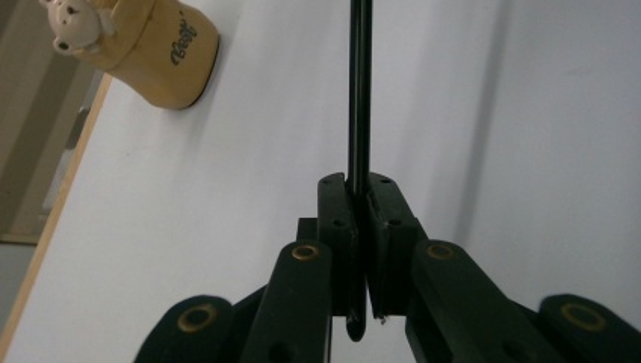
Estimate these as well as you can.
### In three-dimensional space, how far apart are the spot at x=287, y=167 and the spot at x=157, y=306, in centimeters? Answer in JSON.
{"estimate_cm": 13.7}

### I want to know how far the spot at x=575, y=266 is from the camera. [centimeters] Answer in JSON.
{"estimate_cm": 11.3}

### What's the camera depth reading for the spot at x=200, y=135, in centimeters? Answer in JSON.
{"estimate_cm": 25.3}

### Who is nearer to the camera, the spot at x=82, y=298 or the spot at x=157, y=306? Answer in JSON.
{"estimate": "spot at x=157, y=306"}

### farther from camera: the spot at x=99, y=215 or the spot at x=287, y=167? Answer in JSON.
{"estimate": "spot at x=99, y=215"}

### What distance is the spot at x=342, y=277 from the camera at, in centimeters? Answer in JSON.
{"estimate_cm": 7.7}

